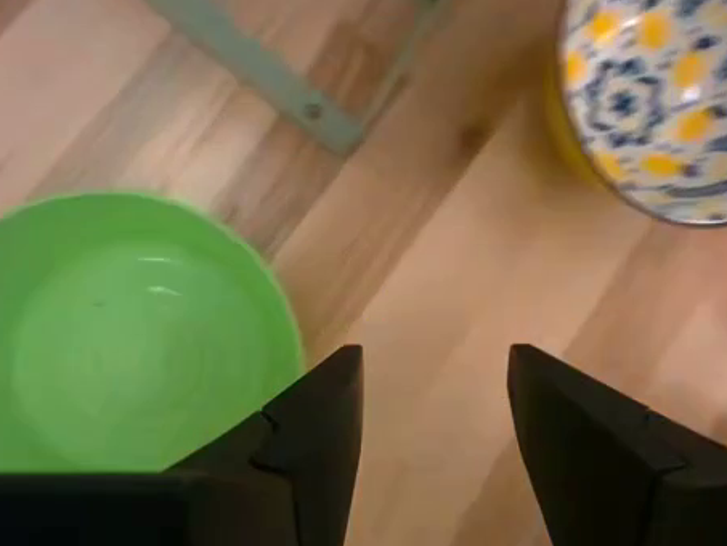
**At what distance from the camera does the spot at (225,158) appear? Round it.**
approx. 22 cm

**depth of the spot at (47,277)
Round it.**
approx. 20 cm

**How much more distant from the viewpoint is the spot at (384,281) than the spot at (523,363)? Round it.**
approx. 13 cm

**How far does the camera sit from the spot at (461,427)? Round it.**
approx. 23 cm

